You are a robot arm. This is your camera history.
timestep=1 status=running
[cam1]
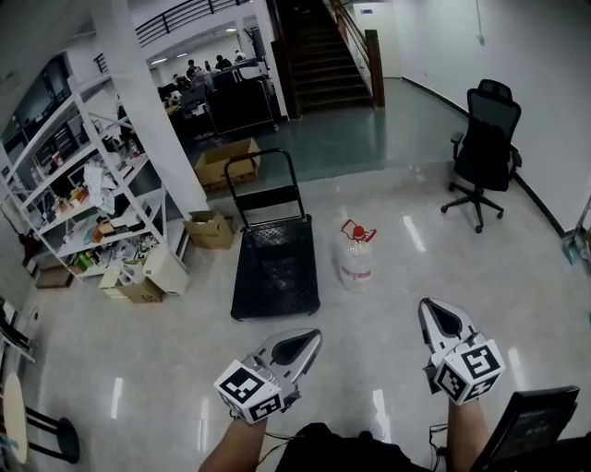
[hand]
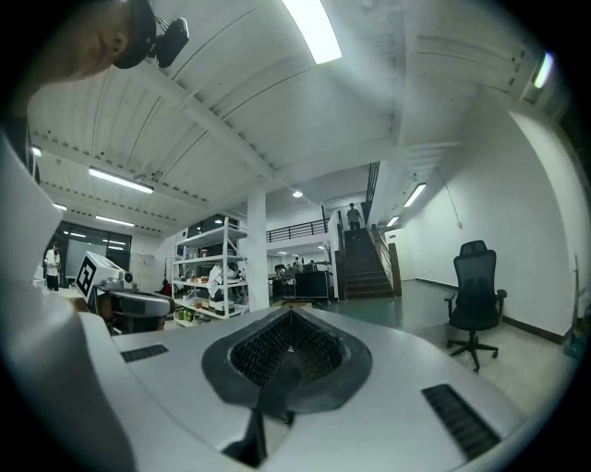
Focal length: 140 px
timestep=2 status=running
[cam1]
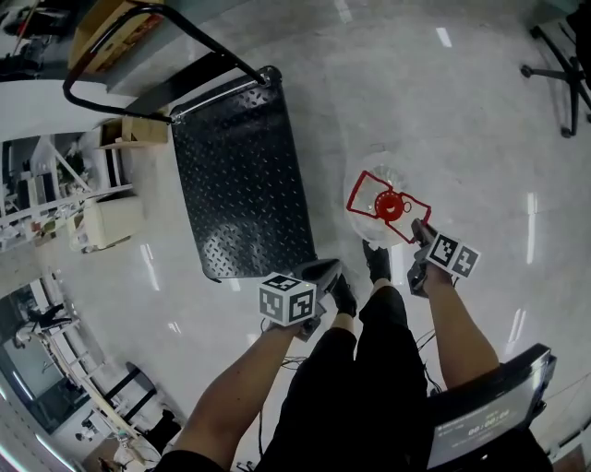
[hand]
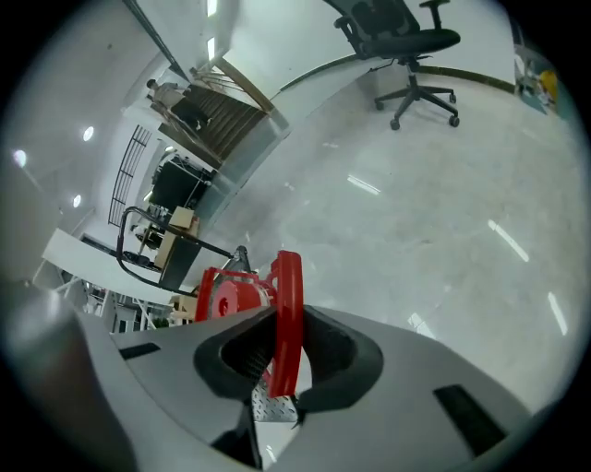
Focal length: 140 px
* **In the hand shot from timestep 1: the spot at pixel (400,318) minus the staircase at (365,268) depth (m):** -2.51
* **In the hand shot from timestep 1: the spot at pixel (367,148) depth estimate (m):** 1.70
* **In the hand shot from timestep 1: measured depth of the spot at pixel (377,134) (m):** 1.52
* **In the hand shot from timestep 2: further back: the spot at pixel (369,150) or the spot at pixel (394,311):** spot at pixel (369,150)
